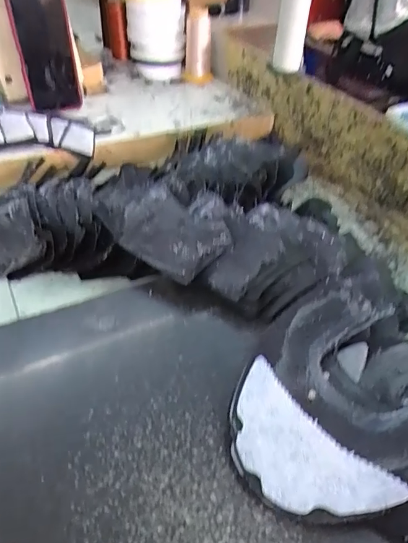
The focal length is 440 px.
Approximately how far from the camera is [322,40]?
2192 millimetres

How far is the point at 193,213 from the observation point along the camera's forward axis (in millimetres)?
440

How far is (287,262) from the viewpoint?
0.404m

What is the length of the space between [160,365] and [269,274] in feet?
0.426

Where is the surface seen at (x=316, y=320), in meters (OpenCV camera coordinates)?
(0.093, 0.041, 0.365)

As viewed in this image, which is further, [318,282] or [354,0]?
[354,0]

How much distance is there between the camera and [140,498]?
0.909 feet

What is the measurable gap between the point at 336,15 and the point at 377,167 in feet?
5.973

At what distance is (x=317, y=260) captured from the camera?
0.401m

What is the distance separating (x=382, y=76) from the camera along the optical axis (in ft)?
5.479

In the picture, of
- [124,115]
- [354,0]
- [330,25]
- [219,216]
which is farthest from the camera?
[330,25]

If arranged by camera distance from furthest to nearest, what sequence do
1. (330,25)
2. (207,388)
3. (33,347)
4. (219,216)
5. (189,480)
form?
(330,25)
(219,216)
(33,347)
(207,388)
(189,480)

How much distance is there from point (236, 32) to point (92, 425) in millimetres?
2307

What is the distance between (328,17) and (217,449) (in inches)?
89.79

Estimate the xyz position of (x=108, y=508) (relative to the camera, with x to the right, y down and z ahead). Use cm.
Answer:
(-6.1, 15.1, 27.2)

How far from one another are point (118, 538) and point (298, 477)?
11.8 centimetres

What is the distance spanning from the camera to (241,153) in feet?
1.993

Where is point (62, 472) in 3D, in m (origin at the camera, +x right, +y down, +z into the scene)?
(-0.094, 0.133, 0.287)

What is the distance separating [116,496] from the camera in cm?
27.8

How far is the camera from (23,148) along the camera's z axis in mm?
643

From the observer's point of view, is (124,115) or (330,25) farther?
(330,25)

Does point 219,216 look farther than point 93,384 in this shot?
Yes

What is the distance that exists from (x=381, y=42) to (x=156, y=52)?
1104 millimetres
